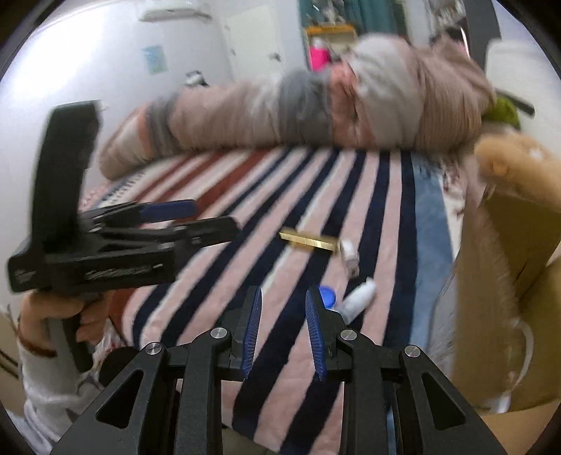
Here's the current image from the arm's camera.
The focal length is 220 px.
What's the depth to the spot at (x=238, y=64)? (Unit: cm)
I'd estimate 251.4cm.
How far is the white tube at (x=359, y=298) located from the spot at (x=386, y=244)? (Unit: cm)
11.7cm
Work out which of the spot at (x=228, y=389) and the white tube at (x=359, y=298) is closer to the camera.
That would be the spot at (x=228, y=389).
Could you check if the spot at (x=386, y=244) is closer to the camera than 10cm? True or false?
False.
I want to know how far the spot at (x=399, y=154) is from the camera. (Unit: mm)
Looks like 519mm.
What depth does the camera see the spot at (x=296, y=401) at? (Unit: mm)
Somewhere near 175mm.
